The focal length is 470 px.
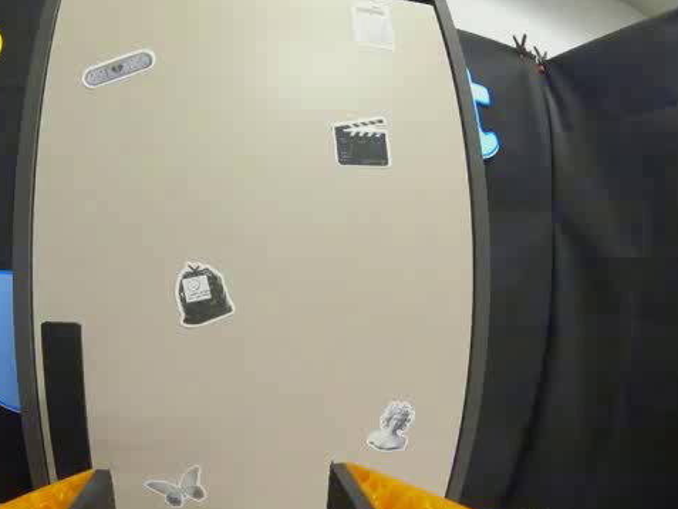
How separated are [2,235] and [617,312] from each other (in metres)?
1.204

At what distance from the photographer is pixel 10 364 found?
2.079 ft

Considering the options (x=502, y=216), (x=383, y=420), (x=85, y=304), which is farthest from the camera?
(x=502, y=216)

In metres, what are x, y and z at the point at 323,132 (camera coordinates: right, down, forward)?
(-0.009, -0.106, 0.347)

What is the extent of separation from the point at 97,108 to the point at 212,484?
34.7 cm

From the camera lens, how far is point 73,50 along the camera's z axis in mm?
301

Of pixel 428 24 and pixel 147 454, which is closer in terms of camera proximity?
pixel 147 454

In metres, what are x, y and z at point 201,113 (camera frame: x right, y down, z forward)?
(-0.098, -0.124, 0.325)

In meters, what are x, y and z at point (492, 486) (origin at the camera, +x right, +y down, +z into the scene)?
(0.395, 0.597, 0.924)

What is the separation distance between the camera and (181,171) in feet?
1.042

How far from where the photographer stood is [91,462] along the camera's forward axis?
0.282 metres

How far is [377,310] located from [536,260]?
72.5 cm

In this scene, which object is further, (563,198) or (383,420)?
(563,198)

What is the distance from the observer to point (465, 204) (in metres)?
0.372

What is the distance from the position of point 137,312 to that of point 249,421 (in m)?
0.125

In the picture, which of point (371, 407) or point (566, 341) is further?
point (566, 341)

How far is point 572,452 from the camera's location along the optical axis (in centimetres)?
87.3

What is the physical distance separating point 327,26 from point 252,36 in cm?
6.7

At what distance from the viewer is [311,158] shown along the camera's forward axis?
34.3 centimetres

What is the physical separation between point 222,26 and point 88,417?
0.372m

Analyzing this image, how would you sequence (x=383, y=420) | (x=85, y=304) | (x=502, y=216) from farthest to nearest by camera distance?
1. (x=502, y=216)
2. (x=383, y=420)
3. (x=85, y=304)

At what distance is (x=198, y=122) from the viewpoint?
32.3 centimetres

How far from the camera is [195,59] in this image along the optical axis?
0.327m
